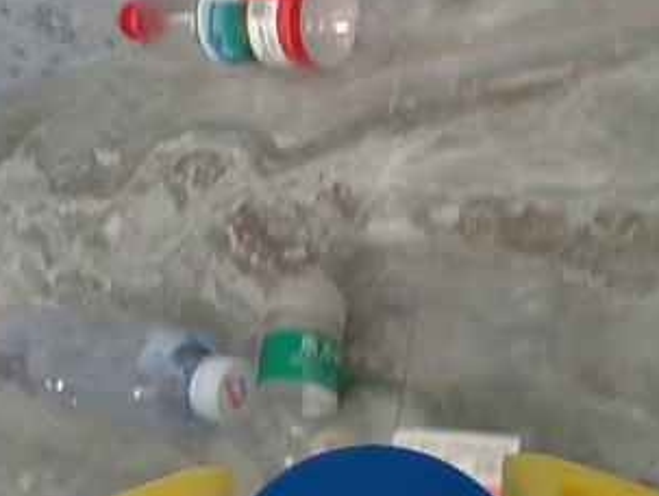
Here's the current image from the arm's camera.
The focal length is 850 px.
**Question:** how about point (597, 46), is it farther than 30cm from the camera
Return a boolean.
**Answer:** True

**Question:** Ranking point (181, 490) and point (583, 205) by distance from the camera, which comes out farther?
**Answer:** point (583, 205)

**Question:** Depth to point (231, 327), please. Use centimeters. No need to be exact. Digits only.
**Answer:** 49

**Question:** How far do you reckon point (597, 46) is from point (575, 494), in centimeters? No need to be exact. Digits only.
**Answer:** 42

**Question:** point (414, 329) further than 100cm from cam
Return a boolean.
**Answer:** False

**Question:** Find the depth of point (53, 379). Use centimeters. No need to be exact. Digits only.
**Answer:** 47

